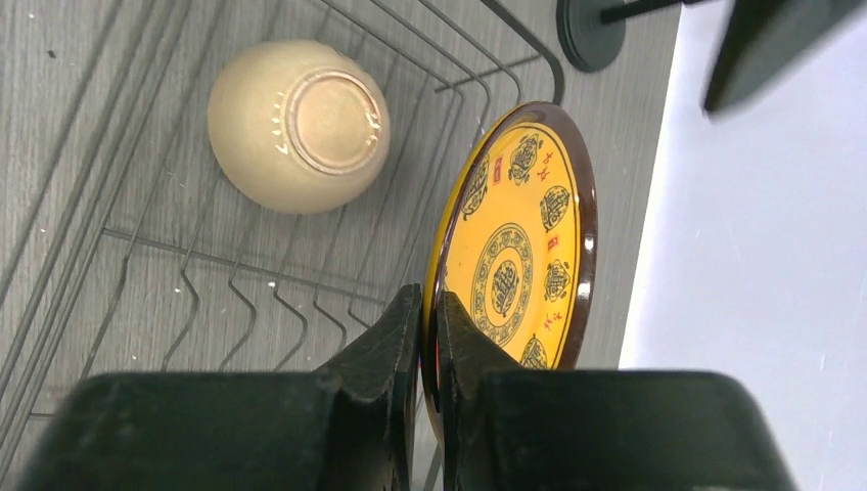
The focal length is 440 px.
Planning a pinch grasp on the beige bowl: how wide is it, in inches? No need to be exact. Say it as you would aloud.
Four inches.
Can you tell how far the beige bowl is from the camera, in inches? No need to be exact. Say it as you would aloud.
Ten inches.
